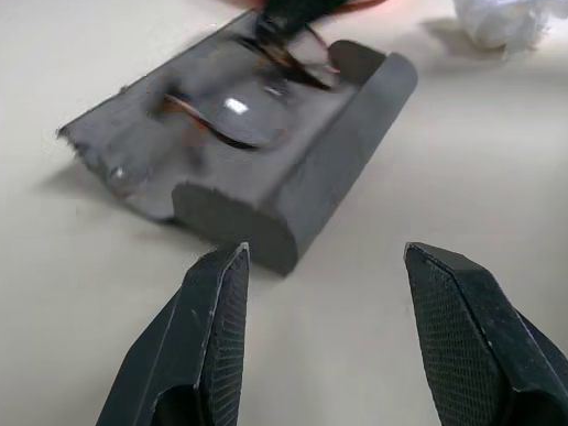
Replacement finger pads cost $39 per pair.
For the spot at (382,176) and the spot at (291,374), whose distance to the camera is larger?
The spot at (382,176).

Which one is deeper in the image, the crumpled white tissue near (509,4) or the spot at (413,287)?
The crumpled white tissue near (509,4).

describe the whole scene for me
A wrist camera looks down at a pale tabletop, with two dark ridged gripper fingers at the bottom of the frame. Ahead of them is a dark grey tray or scoop-like piece with a blurry clear object with dark and orange-brown edges over it. A crumpled whitish, plastic-looking item sits at the top right.

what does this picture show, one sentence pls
An open black gripper faces a grey tray-like piece on a pale surface, with a blurred clear object with dark edges over the tray.

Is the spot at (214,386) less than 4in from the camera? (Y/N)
Y.

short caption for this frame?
Gripper over grey tray on white table

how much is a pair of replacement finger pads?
A pair costs $39.

